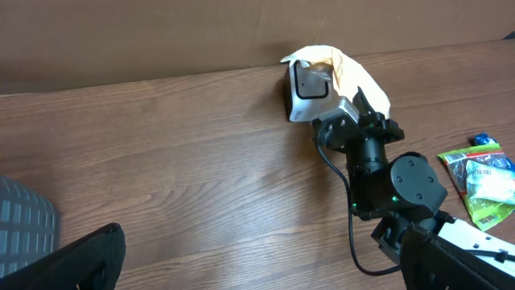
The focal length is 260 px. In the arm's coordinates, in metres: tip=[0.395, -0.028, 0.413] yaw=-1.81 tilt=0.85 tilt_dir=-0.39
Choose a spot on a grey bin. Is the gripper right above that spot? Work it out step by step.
Grey bin: pixel (29, 216)
Where the gripper would land: (220, 248)
Offset right in the image ~ -0.270 m
Offset up in the image ~ 0.037 m
Image right, in the arm's axes = (cos(yaw), sin(yaw)) = (cos(-1.81), sin(-1.81)) = (-0.237, -0.972)
Image up, in the arm's axes = (-sin(yaw), cos(yaw)) = (0.972, -0.237)
Move = offset right * image right + offset up * image up = -0.270 * (-0.237, -0.972) + 0.037 * (0.972, -0.237) = (0.100, 0.254) m
Goal = tip + move = (0.395, -0.028) + (0.100, 0.254) = (0.495, 0.226) m
Length of the move = sqrt(0.100**2 + 0.254**2) = 0.273 m
Lined up (within 0.02 m)? 0.273 >= 0.02, so no
